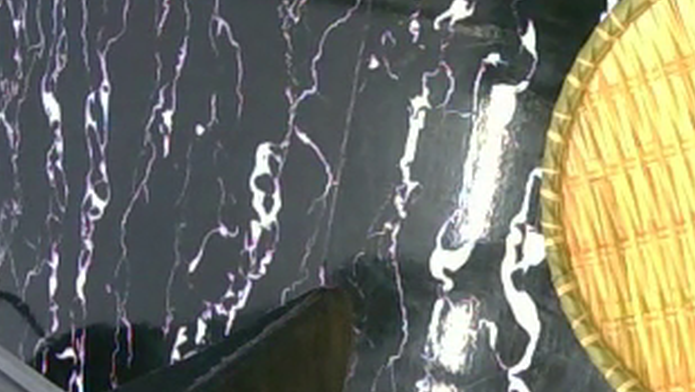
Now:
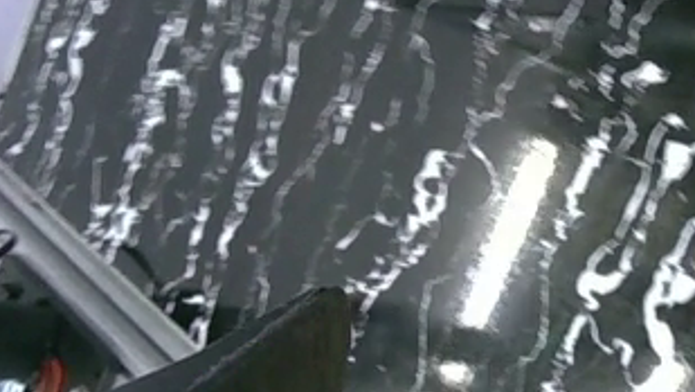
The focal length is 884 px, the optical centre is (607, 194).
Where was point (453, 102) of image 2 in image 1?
[270, 86]
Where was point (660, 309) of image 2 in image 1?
[516, 277]
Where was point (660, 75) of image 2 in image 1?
[467, 8]
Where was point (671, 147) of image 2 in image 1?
[495, 90]
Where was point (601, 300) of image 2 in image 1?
[455, 279]
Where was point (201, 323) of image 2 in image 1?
[76, 377]
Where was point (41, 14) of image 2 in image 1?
out of view
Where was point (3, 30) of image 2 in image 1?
out of view
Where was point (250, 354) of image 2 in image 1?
on the gripper
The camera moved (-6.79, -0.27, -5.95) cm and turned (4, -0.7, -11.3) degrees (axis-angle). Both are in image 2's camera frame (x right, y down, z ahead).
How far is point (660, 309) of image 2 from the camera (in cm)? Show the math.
Same point in image 1: (516, 277)
Lens distortion: small
With the camera's turn undone = (516, 277) rotated by (-4, 0.7, 11.3) degrees = (505, 321)
Shift in x = 505 − 660 = -155 px
Pixels from centre = 505 − 607 = -102 px
Depth = (focal length × move right − pixels from centre × move ahead) ÷ shift = (884 × (-6.79) − (-102) × (-5.95)) ÷ (-155) = (-6002.36 − 606.9) ÷ (-155) = -6609.26 ÷ (-155) = 42.6 cm
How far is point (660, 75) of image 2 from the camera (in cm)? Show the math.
Same point in image 1: (467, 8)
Lens distortion: small
With the camera's turn undone = (467, 8) rotated by (-4, 0.7, 11.3) degrees = (512, 49)
Shift in x = 512 − 660 = -148 px
Pixels from centre = 512 − 607 = -95 px
Depth = (focal length × move right − pixels from centre × move ahead) ÷ shift = (884 × (-6.79) − (-95) × (-5.95)) ÷ (-148) = (-6002.36 − 565.25) ÷ (-148) = -6567.61 ÷ (-148) = 44.4 cm
